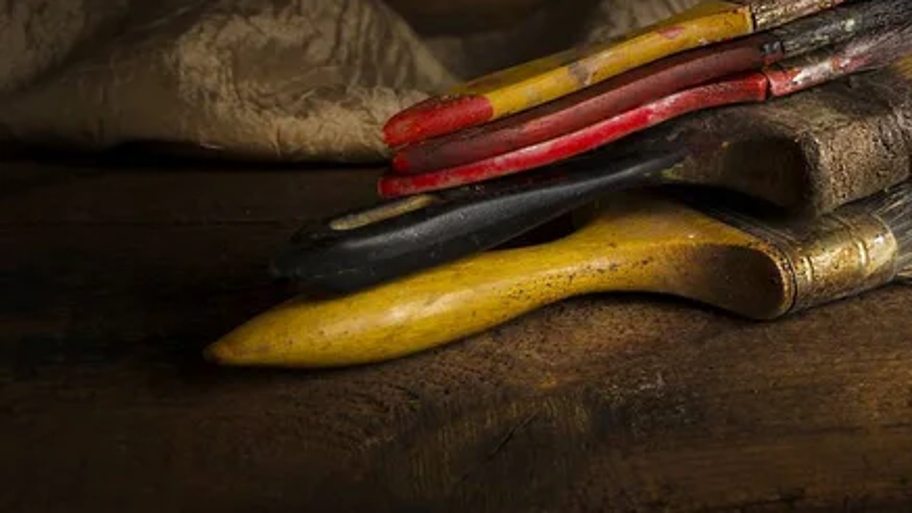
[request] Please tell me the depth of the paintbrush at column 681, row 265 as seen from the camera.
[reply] 69.5 centimetres
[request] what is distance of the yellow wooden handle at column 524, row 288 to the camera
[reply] 67.4 centimetres
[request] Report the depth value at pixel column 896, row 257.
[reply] 70.8 centimetres
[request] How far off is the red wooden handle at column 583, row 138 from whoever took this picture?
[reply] 69.2 centimetres
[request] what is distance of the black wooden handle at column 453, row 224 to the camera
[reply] 65.9 centimetres
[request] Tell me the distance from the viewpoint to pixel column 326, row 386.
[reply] 65.4 centimetres
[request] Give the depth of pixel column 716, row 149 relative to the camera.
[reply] 70.2 centimetres
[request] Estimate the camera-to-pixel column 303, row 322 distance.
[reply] 64.3 centimetres
